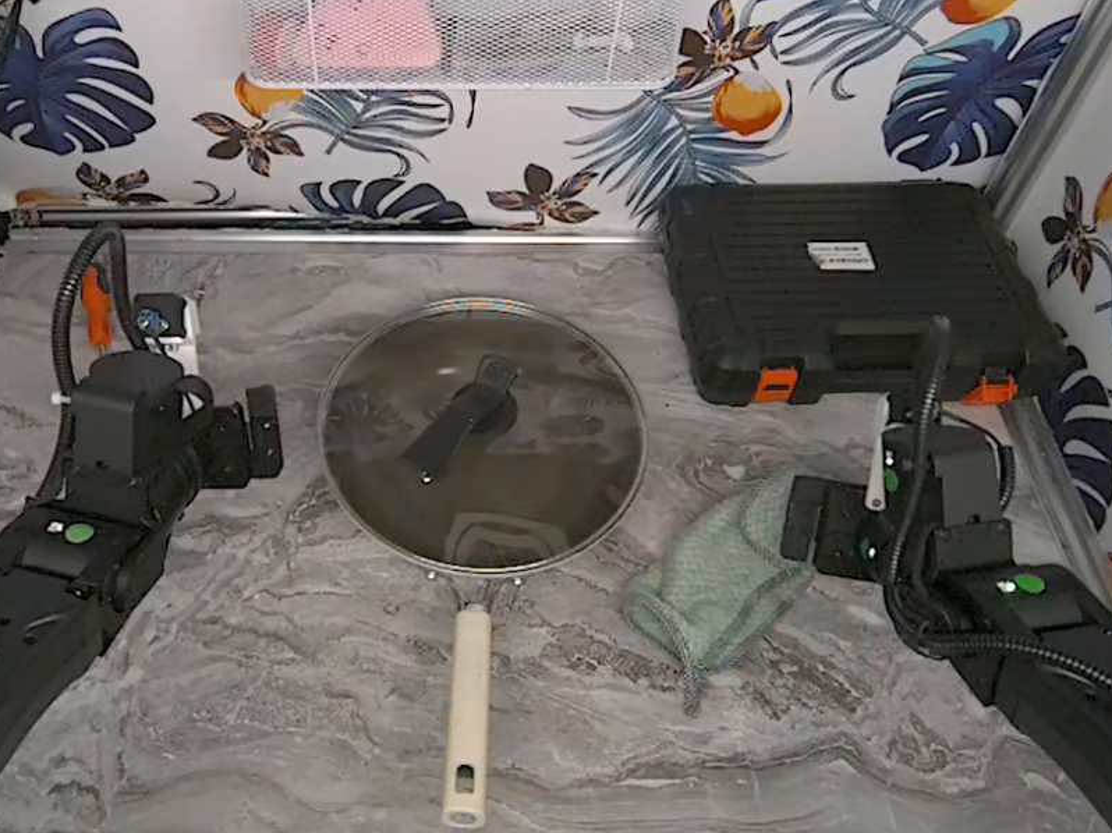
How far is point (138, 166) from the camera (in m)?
1.233
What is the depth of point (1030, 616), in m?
0.576
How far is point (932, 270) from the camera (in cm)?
111.8
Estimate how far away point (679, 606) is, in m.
0.928
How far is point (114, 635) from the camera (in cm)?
59.7
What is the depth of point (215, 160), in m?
1.210
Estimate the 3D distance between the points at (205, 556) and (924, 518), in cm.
62.2
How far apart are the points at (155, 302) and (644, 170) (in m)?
0.675
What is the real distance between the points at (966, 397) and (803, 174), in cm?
31.7
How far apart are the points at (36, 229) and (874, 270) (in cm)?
98.3
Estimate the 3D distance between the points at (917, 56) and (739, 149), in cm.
20.1
